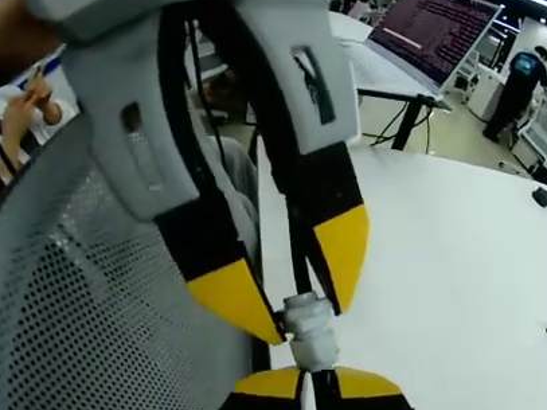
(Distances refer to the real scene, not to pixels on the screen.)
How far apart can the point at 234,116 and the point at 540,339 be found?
2.112 metres

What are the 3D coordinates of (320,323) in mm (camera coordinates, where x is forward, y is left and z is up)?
(91, -16, -41)

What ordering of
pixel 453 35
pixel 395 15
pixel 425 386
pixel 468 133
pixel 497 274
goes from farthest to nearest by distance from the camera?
pixel 468 133, pixel 395 15, pixel 453 35, pixel 497 274, pixel 425 386

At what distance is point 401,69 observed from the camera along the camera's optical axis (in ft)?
1.738

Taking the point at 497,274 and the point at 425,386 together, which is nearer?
the point at 425,386

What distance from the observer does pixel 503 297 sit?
31.6 centimetres

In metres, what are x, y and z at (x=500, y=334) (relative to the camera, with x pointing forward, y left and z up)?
(0.271, -0.314, -0.174)

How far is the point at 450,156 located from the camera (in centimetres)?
209.4

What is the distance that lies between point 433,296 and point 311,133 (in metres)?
0.333

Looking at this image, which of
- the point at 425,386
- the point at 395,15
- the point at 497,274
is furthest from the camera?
the point at 395,15

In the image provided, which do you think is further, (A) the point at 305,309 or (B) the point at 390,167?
(B) the point at 390,167

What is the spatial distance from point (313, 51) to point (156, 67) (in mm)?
44

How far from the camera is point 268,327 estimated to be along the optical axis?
0.303 ft

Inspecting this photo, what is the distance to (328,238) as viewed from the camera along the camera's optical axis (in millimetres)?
89

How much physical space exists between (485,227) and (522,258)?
0.103 meters

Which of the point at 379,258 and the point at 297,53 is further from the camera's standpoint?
the point at 379,258

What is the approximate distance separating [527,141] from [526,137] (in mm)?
41

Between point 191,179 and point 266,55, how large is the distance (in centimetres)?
4.0

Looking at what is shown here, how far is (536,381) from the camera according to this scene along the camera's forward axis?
0.689 ft

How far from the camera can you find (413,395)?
0.221 meters

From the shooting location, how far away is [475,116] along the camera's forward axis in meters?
3.139

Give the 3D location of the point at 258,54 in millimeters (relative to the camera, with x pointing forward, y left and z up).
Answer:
(73, 6, 43)

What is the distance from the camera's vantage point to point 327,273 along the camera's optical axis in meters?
0.095
